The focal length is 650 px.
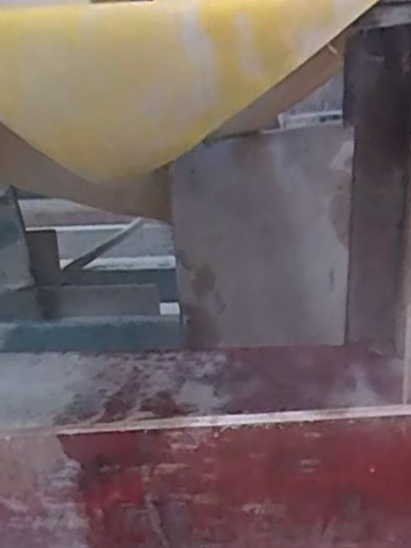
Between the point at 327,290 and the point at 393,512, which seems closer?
the point at 393,512

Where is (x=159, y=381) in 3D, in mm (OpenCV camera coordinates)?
(-65, 151, 896)

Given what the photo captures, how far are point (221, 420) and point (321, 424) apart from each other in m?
0.091

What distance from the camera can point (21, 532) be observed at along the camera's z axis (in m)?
0.614

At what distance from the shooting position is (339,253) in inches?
44.47

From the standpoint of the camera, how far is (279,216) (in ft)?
3.432

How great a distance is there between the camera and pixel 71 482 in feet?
1.957

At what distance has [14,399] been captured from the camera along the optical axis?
869 mm

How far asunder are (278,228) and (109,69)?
53.5cm

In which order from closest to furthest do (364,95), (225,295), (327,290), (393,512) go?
(393,512) → (364,95) → (225,295) → (327,290)

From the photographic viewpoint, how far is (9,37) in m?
0.572

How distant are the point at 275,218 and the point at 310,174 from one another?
9.4 centimetres

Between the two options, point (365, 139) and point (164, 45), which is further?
point (365, 139)

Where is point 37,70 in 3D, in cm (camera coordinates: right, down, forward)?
(-14.5, -17.5, 58.1)

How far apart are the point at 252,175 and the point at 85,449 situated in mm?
540

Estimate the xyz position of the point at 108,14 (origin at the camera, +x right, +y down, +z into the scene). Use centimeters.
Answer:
(-7.9, -21.0, 54.9)

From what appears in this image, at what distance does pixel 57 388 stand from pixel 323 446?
0.430 meters

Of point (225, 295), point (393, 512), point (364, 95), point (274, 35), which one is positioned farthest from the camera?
point (225, 295)

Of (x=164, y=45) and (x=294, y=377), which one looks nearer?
(x=164, y=45)

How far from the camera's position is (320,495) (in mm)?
597

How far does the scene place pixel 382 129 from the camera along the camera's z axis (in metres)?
0.847

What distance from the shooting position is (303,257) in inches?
43.01

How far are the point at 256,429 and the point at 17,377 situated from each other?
472 mm
